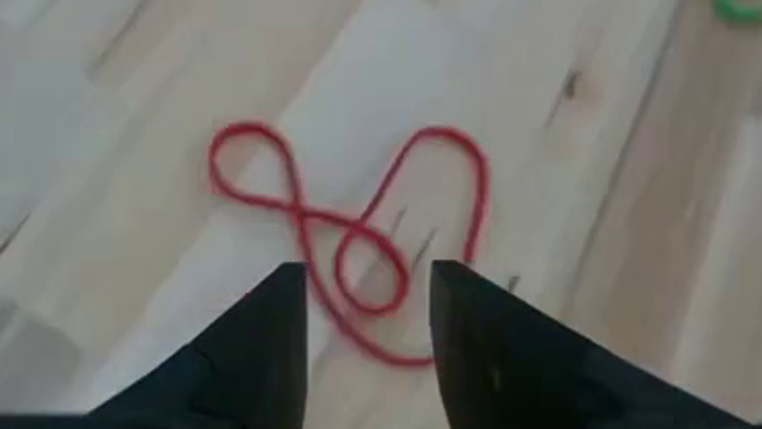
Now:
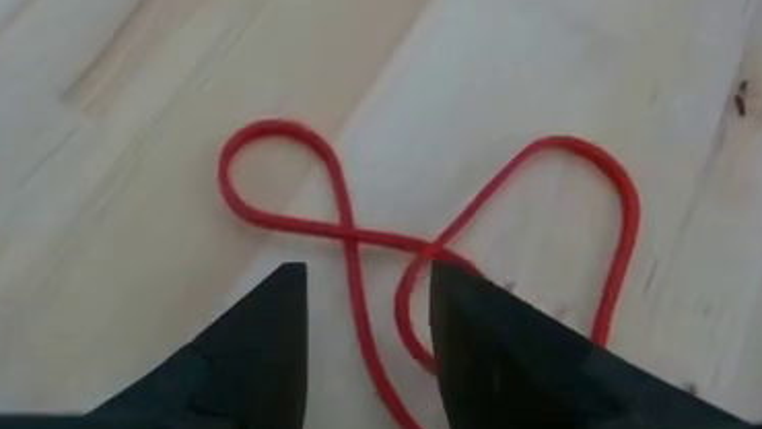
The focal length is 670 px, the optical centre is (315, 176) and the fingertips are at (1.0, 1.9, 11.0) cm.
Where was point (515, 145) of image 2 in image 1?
[409, 132]
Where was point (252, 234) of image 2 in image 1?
[231, 206]
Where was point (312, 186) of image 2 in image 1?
[274, 172]
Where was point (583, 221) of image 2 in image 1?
[453, 194]
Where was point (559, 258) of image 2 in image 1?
[437, 225]
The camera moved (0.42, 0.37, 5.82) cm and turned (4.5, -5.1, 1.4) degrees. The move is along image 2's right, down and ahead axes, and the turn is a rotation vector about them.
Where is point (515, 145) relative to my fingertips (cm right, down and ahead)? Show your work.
Match in image 1: (409, 132)
Lens distortion: small
Without the rotation = (409, 132) rotated by (-4.5, 5.1, -1.4) degrees = (470, 181)
Parallax in x = 470 - 515 = -45 px
Pixels from centre = 470 - 315 = 155 px
Depth = (focal length · move right - pixels from centre · move ahead) / parallax = (670 · 0.42 - 155 · 5.82) / (-45) = (281.4 - 902.1) / (-45) = -620.7 / (-45) = 13.8 cm
Right of the camera = (x - centre x) · depth / focal length = (515 - 315) · 13.8 / 670 = 4.1 cm
Down from the camera = (y - centre y) · depth / focal length = (145 - 176) · 13.8 / 670 = -0.6 cm
Offset = (right, down, depth) - fingertips = (4.1, -0.6, 13.8) - (1.0, 1.9, 11.0) = (3.1, -2.5, 2.8) cm
Is that point where the fingertips would close? no
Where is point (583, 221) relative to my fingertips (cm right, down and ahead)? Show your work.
Match in image 1: (453, 194)
Lens distortion: small
Without the rotation = (453, 194) rotated by (-4.5, 5.1, -1.4) degrees = (518, 244)
Parallax in x = 518 - 583 = -65 px
Pixels from centre = 518 - 315 = 203 px
Depth = (focal length · move right - pixels from centre · move ahead) / parallax = (670 · 0.42 - 203 · 5.82) / (-65) = (281.4 - 1181.46) / (-65) = -900.06 / (-65) = 13.8 cm
Right of the camera = (x - centre x) · depth / focal length = (583 - 315) · 13.8 / 670 = 5.5 cm
Down from the camera = (y - centre y) · depth / focal length = (221 - 176) · 13.8 / 670 = 0.9 cm
Offset = (right, down, depth) - fingertips = (5.5, 0.9, 13.8) - (1.0, 1.9, 11.0) = (4.5, -1.0, 2.8) cm
Is that point where the fingertips would close? no
